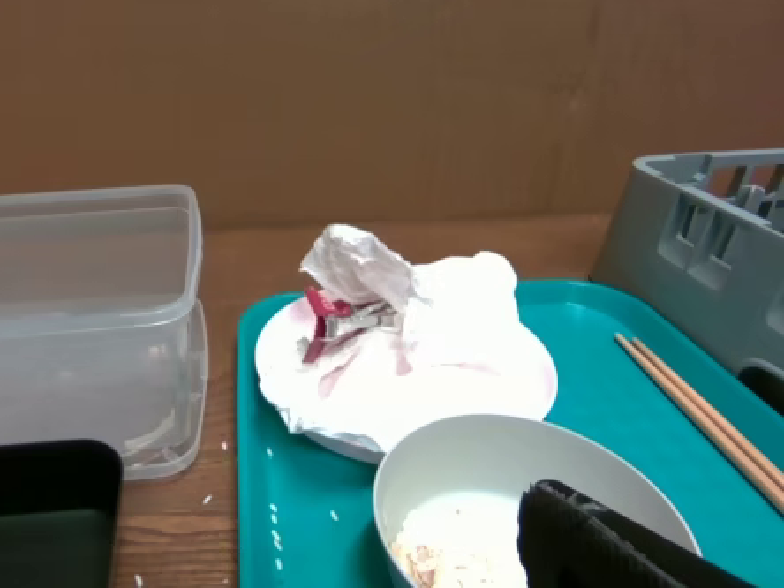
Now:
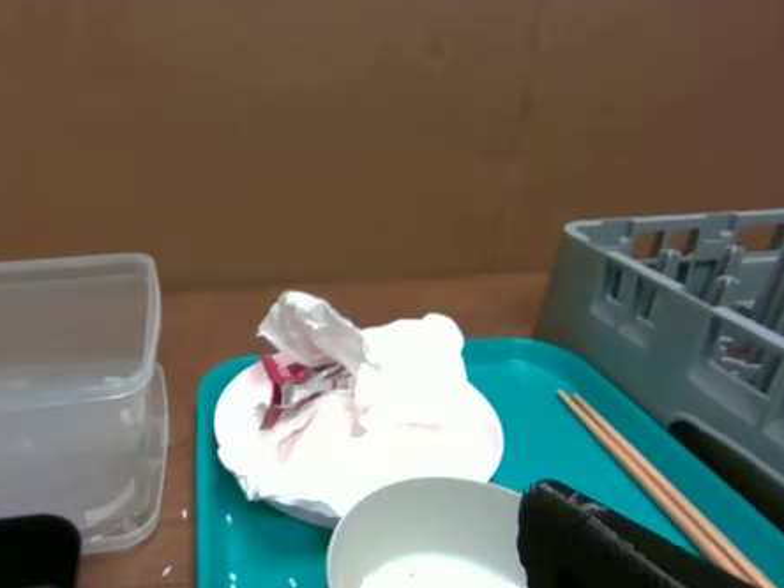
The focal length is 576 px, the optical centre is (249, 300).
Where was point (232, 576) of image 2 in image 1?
[273, 507]
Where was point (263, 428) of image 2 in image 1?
[306, 361]
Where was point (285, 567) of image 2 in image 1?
[326, 500]
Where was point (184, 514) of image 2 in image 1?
[225, 446]
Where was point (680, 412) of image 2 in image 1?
[754, 358]
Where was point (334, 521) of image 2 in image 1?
[378, 457]
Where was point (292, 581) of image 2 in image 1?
[333, 514]
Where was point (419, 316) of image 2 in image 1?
[470, 254]
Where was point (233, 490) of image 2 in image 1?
[275, 422]
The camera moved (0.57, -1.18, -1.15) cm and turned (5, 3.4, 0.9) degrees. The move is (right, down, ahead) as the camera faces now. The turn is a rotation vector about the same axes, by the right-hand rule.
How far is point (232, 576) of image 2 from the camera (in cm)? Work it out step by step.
Same point in image 1: (273, 507)
Lens distortion: small
Without the rotation = (273, 507) rotated by (-5, -3.4, -0.9) degrees = (243, 565)
Disparity in x = 243 − 232 = 11 px
Pixels from centre = 243 − 249 = -6 px
Depth = (focal length × move right − pixels from centre × move ahead) / disparity = (576 × 0.57 − (-6) × (-1.15)) / 11 = (328.32 − 6.9) / 11 = 321.42 / 11 = 29.2 cm
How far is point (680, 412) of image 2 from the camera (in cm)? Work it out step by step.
Same point in image 1: (754, 358)
Lens distortion: too large to triangulate
Depth ≈ 36.5 cm
